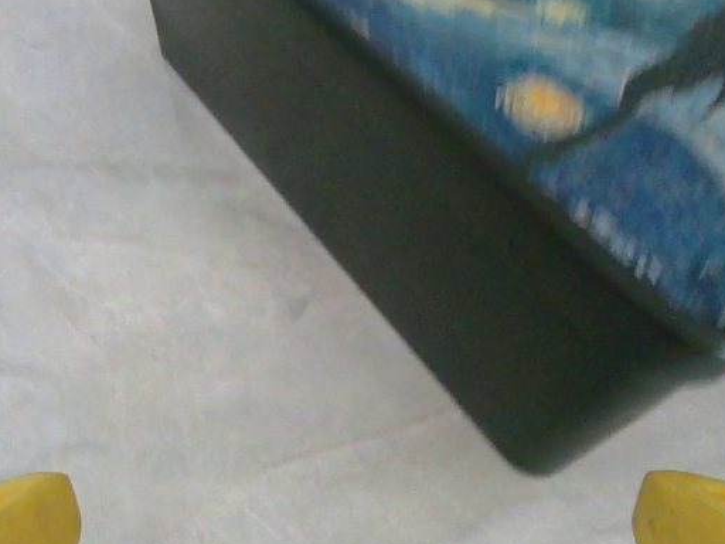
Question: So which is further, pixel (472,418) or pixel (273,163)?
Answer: Pixel (273,163), it's more distant.

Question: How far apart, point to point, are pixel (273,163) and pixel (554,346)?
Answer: Looks like 0.122m.

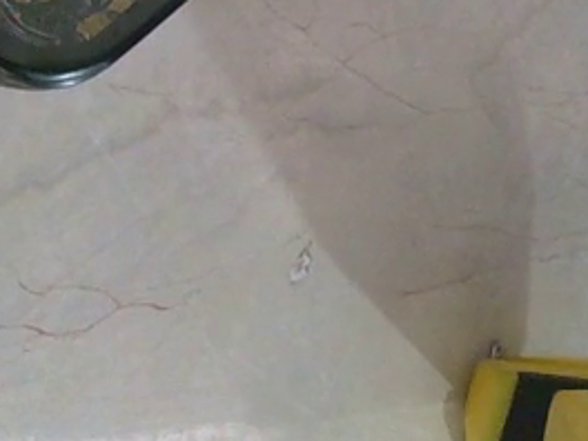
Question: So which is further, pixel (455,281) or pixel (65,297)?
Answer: Pixel (455,281), it's more distant.

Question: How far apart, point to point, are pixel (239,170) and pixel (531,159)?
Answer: Looks like 0.097m.

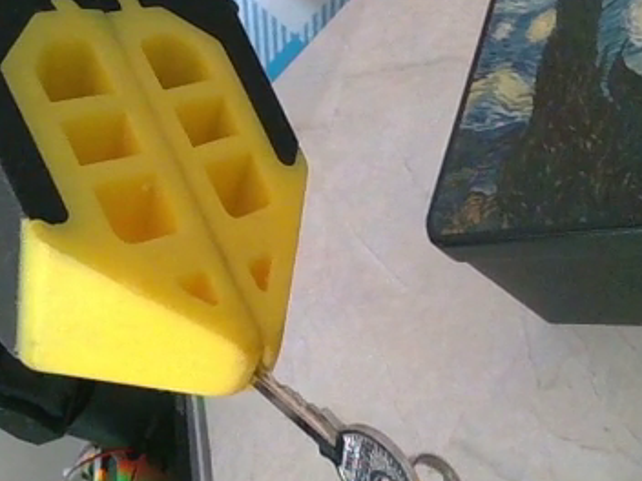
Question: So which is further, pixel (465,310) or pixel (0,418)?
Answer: Pixel (0,418), it's more distant.

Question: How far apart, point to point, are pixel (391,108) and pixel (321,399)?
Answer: Looks like 0.213m.

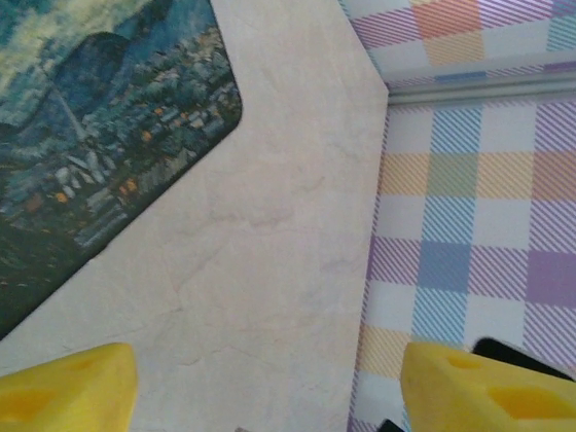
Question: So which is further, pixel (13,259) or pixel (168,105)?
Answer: Pixel (168,105), it's more distant.

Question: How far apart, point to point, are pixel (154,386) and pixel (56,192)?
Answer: Looks like 0.215m.

